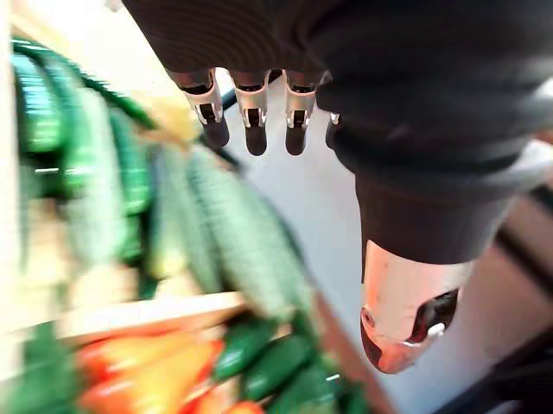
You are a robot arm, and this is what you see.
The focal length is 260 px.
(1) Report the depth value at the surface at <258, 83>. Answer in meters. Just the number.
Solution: 0.132
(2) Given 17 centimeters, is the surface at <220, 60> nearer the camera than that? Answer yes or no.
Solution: Yes.
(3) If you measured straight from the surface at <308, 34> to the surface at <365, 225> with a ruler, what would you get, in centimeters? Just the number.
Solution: 5.9
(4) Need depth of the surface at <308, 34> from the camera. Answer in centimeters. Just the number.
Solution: 5.3
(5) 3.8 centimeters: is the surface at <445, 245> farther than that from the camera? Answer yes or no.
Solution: Yes.
